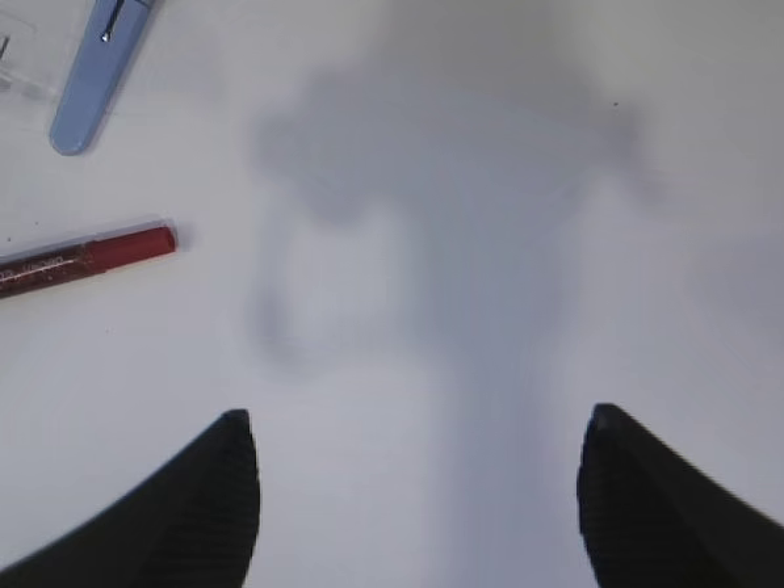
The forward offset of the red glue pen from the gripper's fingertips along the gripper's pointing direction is 5.9 inches.
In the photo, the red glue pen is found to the left of the gripper.
